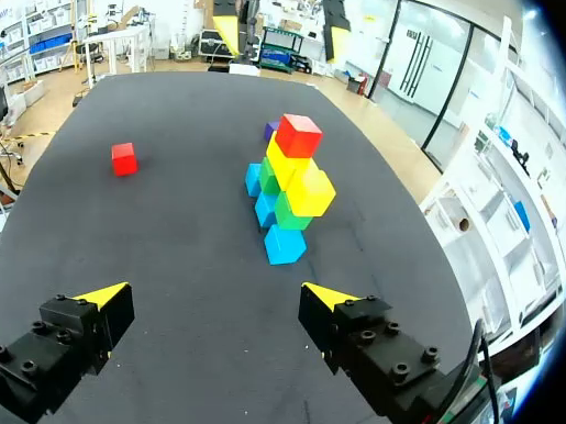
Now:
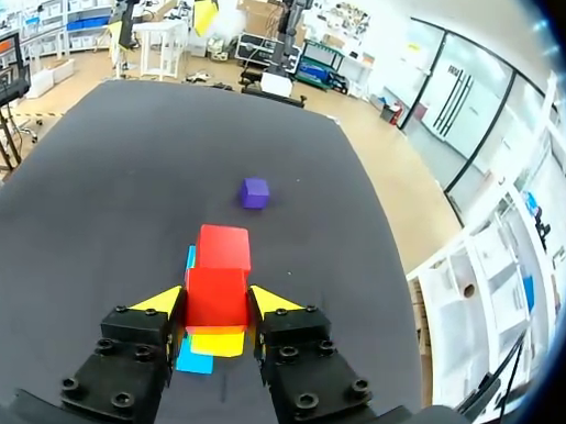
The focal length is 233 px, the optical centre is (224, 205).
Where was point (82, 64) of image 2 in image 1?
[51, 84]
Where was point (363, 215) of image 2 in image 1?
[359, 148]
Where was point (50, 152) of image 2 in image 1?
[78, 131]
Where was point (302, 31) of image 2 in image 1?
[260, 19]
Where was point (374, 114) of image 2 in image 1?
[341, 88]
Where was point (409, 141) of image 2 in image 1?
[379, 107]
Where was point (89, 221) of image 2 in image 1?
[146, 169]
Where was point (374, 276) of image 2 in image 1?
[383, 186]
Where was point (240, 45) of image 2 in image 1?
[201, 42]
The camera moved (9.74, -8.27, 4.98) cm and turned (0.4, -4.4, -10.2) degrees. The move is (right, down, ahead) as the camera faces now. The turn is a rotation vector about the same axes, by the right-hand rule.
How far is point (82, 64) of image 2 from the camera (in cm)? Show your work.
Same point in image 1: (51, 84)
Lens distortion: too large to triangulate
Depth ≈ 257.0 cm
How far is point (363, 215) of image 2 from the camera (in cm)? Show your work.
Same point in image 1: (359, 148)
Lens distortion: too large to triangulate
Depth ≈ 35.6 cm
